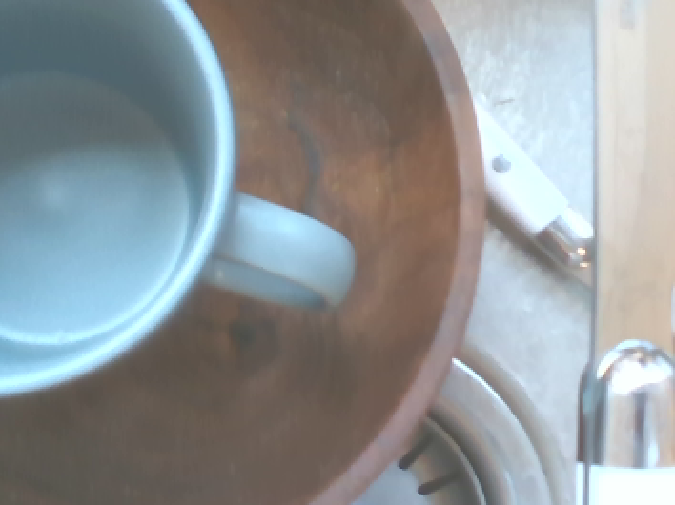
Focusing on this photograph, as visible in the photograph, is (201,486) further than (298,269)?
Yes

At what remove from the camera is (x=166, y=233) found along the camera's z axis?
28.4 centimetres

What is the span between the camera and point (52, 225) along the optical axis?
0.283 m

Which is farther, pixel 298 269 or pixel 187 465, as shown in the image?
pixel 187 465

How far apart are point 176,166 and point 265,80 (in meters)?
0.035

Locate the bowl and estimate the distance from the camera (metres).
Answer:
[380,319], 0.282 metres

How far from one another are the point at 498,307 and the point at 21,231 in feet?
0.397

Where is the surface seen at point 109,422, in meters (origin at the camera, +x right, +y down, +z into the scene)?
(-0.057, 0.042, 0.290)

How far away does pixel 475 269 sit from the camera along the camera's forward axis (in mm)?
257

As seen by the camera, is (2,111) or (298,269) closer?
(298,269)

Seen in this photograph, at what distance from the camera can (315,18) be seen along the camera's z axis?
28.7 centimetres

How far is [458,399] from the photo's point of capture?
29.6cm

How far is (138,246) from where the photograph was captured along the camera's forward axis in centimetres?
28.3

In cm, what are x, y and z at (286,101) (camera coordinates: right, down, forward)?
(-1.3, -3.9, 30.0)

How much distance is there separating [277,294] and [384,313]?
5.8 centimetres

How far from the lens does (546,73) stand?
310 mm

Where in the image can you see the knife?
(649, 395)

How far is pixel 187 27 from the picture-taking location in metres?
0.211

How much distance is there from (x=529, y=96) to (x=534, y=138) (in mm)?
12
